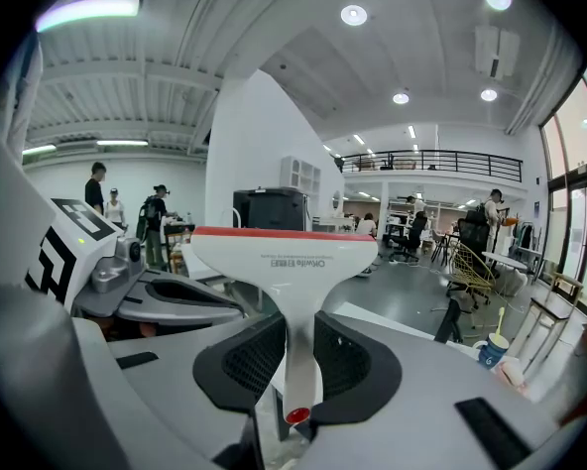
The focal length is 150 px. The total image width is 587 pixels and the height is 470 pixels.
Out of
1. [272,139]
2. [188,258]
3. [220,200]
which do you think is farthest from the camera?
[272,139]

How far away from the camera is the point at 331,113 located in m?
4.697

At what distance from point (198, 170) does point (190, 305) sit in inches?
186.08

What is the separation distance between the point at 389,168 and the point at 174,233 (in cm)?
632.4

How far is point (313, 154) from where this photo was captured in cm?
320.9

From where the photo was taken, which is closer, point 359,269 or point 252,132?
point 359,269

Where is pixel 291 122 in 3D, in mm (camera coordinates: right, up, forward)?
(-69, 2312, 2680)

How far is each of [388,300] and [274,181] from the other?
251.2 centimetres

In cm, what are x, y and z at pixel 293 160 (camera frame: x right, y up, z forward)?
(-1.6, 138.4, 261.3)

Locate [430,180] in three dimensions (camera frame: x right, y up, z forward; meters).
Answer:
(4.299, 1.759, 3.545)

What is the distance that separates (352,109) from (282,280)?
6.479 m

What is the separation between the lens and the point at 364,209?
20.167ft

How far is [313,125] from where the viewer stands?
531.3cm

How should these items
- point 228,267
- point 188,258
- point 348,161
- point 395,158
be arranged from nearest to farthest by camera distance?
point 228,267 → point 188,258 → point 395,158 → point 348,161

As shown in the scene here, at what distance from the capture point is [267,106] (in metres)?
2.230

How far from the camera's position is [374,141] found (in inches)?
203.18

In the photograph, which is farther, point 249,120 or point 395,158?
point 395,158

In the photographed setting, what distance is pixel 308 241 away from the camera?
102 mm

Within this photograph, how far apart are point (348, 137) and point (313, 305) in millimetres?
7247

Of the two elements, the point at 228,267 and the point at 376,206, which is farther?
the point at 376,206

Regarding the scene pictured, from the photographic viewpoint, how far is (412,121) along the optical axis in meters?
3.493

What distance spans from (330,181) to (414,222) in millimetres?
2240

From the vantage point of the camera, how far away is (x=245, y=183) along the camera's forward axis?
7.432 feet
